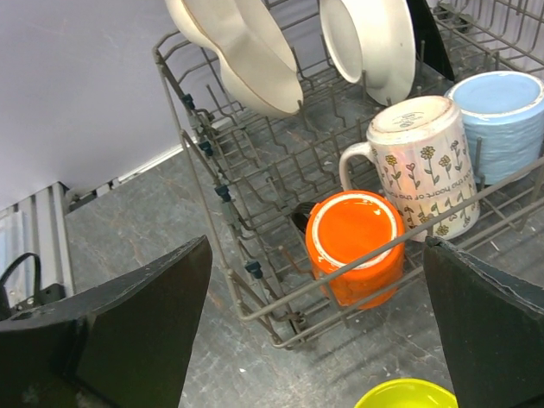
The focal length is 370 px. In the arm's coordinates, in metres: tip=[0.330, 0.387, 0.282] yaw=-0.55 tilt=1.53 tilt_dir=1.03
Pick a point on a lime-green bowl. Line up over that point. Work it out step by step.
Lime-green bowl: at (391, 391)
Going straight down, the gripper lands at: (366, 384)
Error right in the image: about 0.023 m
Error up in the image: about -0.015 m
Image right, in the arm's axes = (cos(yaw), sin(yaw)) = (cos(-0.55), sin(-0.55)) = (0.853, -0.523)
Image up, in the arm's axes = (-sin(yaw), cos(yaw)) = (0.523, 0.853)
Move = error right * image right + error up * image up = 0.023 * (0.853, -0.523) + (-0.015) * (0.523, 0.853) = (0.012, -0.025) m
Target = tip + move = (0.330, 0.387) + (0.012, -0.025) = (0.342, 0.362) m
Distance to move = sqrt(0.012^2 + (-0.025)^2) = 0.028 m
Lined up already (within 0.02 m)? 0.028 >= 0.02, so no
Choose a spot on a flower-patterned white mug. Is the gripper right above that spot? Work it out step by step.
Flower-patterned white mug: at (414, 148)
Going straight down, the gripper lands at: (366, 384)
Error right in the image: about 0.063 m
Error up in the image: about 0.149 m
Image right, in the arm's axes = (cos(yaw), sin(yaw)) = (cos(-0.55), sin(-0.55)) = (0.853, -0.523)
Image up, in the arm's axes = (-sin(yaw), cos(yaw)) = (0.523, 0.853)
Move = error right * image right + error up * image up = 0.063 * (0.853, -0.523) + 0.149 * (0.523, 0.853) = (0.132, 0.094) m
Target = tip + move = (0.330, 0.387) + (0.132, 0.094) = (0.462, 0.481) m
Distance to move = sqrt(0.132^2 + 0.094^2) = 0.162 m
Lined up (within 0.02 m)? 0.162 >= 0.02, so no
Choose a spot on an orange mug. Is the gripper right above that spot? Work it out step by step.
Orange mug: at (353, 222)
Going straight down, the gripper lands at: (366, 384)
Error right in the image: about 0.006 m (measured in the arm's xy plane; from this camera angle, the point appears left of the landing spot)
Error up in the image: about 0.100 m
Image right, in the arm's axes = (cos(yaw), sin(yaw)) = (cos(-0.55), sin(-0.55)) = (0.853, -0.523)
Image up, in the arm's axes = (-sin(yaw), cos(yaw)) = (0.523, 0.853)
Move = error right * image right + error up * image up = 0.006 * (0.853, -0.523) + 0.100 * (0.523, 0.853) = (0.057, 0.082) m
Target = tip + move = (0.330, 0.387) + (0.057, 0.082) = (0.387, 0.469) m
Distance to move = sqrt(0.057^2 + 0.082^2) = 0.100 m
Lined up (within 0.02 m)? 0.100 >= 0.02, so no
